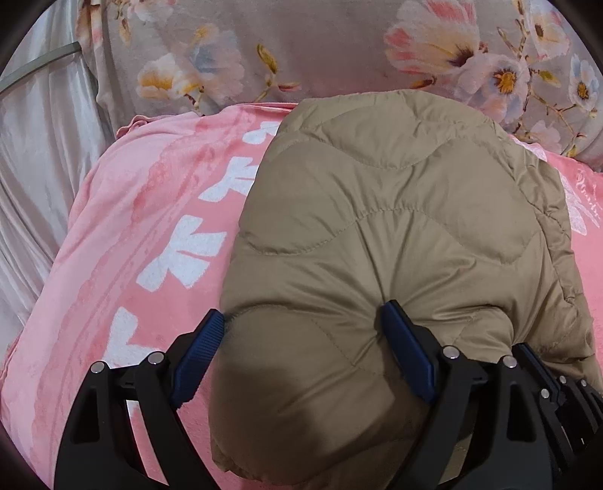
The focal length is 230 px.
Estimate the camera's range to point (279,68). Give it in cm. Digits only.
35.0

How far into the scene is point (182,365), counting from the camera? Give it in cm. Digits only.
6.7

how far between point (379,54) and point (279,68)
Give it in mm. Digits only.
190

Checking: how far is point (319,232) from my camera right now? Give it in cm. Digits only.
12.0

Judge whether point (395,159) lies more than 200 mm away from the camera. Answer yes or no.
No

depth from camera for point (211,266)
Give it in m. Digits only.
0.230

